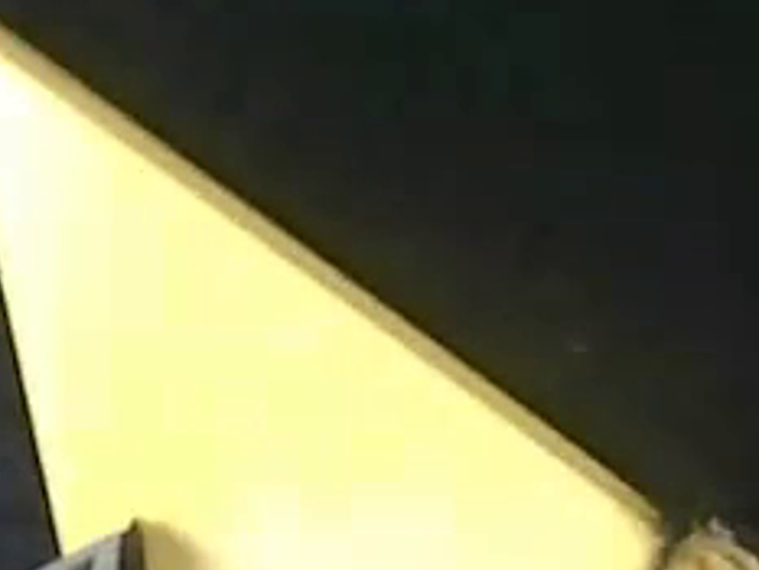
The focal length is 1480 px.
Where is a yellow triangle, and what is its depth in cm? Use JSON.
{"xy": [382, 558], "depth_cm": 11.5}
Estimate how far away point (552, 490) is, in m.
0.111
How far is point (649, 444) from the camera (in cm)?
12.0
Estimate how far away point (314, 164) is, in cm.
11.4
